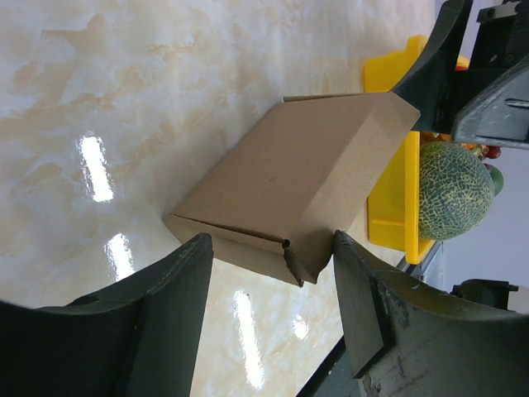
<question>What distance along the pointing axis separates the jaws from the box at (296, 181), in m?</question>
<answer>0.025m</answer>
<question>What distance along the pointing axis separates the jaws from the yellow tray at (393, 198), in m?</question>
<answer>0.157m</answer>
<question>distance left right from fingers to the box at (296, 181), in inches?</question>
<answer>right: 0.5in</answer>
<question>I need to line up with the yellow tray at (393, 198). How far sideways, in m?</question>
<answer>right: 0.140m</answer>
